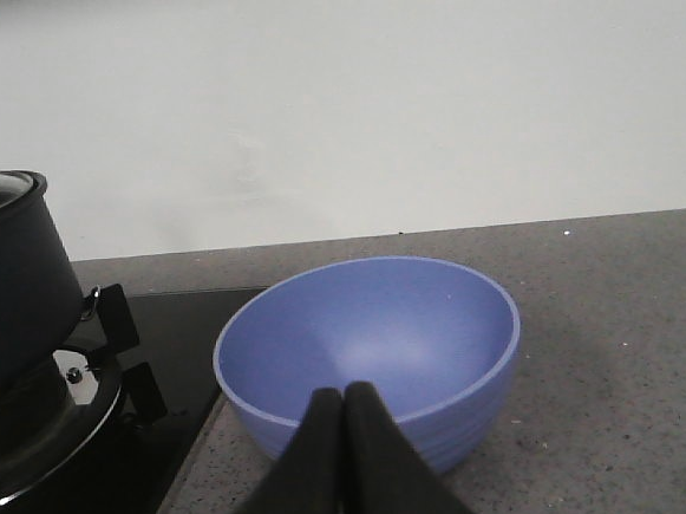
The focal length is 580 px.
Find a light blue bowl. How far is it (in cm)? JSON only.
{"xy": [420, 327], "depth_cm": 34.1}
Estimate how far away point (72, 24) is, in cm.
53.3
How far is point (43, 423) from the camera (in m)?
0.345
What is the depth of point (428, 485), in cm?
7.7
